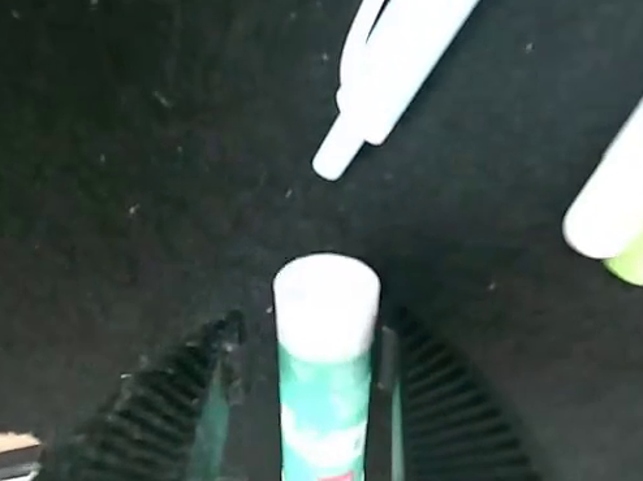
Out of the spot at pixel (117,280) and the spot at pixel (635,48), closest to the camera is the spot at pixel (635,48).
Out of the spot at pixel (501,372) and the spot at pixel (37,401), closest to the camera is the spot at pixel (501,372).
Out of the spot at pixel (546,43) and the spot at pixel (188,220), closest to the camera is the spot at pixel (546,43).
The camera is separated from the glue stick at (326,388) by 12.8cm.
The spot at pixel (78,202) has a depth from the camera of 13.1cm.
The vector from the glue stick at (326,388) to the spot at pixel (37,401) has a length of 9.2cm.
